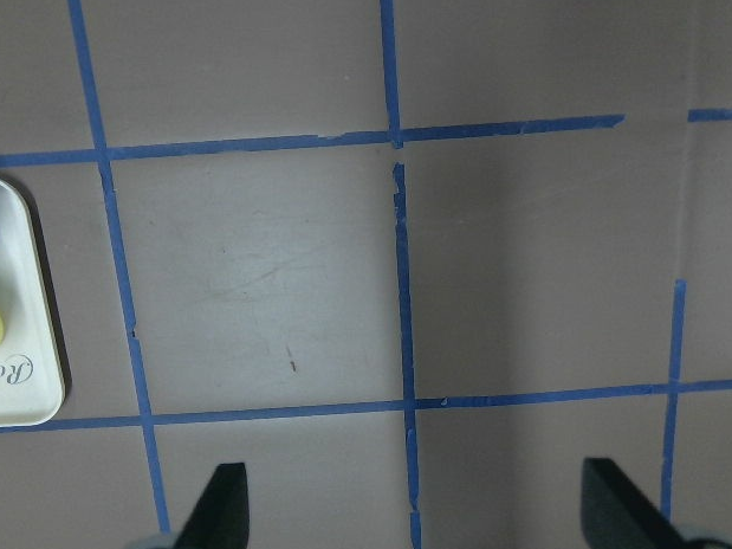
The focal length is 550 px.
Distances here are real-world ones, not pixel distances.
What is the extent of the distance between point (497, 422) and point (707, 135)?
0.997ft

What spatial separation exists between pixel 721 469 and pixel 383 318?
1.180 feet

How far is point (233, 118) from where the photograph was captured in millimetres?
443

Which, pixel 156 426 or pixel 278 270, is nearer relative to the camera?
pixel 278 270

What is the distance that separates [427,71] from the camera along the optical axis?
17.14 inches

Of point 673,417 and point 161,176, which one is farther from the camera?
point 673,417

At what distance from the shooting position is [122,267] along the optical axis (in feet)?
1.548

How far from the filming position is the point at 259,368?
49.5 centimetres

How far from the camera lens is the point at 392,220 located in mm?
463

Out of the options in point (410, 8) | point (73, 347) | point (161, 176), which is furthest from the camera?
point (73, 347)

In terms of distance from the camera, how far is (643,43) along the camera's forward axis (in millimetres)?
431

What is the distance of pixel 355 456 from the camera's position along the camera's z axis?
51.6 centimetres

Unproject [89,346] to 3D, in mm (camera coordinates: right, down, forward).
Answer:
(-246, 64, 488)

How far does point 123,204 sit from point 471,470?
39.4cm

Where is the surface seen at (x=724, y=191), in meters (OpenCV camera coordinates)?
(0.301, -0.070, 0.459)

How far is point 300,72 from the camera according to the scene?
0.435 meters

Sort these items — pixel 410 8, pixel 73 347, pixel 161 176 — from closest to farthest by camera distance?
pixel 410 8 < pixel 161 176 < pixel 73 347

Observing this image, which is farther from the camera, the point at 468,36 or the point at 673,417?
the point at 673,417

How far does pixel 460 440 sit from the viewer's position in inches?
20.18

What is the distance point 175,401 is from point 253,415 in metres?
0.072

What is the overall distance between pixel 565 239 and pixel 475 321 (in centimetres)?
10.4

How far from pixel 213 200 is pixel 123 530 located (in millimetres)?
339

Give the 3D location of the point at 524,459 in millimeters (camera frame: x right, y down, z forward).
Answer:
(150, 175, 518)
